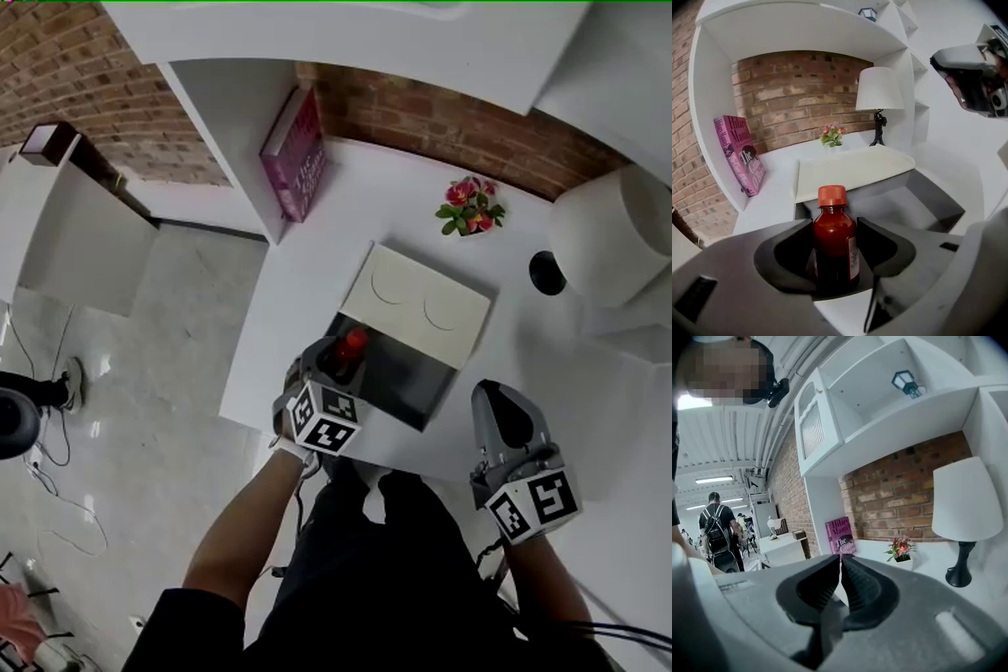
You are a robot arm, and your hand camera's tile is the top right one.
Do you think the point at column 768, row 186 or the small bottle near column 835, row 238 is closer to the camera? Use a full sentence.
Answer: Of the small bottle near column 835, row 238 and the point at column 768, row 186, the one nearer the lens is the small bottle near column 835, row 238.
Give me the depth of the point at column 917, row 178. A rough figure will do. Use a full sentence.
Answer: From the viewpoint of this photo, the point at column 917, row 178 is 18 centimetres away.
Pick the nearer of the point at column 808, row 114 and the point at column 856, row 90. Use a full sentence.
Answer: Of the point at column 808, row 114 and the point at column 856, row 90, the shallower in depth is the point at column 808, row 114.
please estimate depth for the point at column 874, row 100
A rough figure will do. Use a full sentence.
Answer: The distance between the lens and the point at column 874, row 100 is 31 centimetres.
At what distance from the camera does the point at column 855, row 249 appear? A rough figure will do. Use a full sentence.
Answer: The picture puts the point at column 855, row 249 at a depth of 8 centimetres.
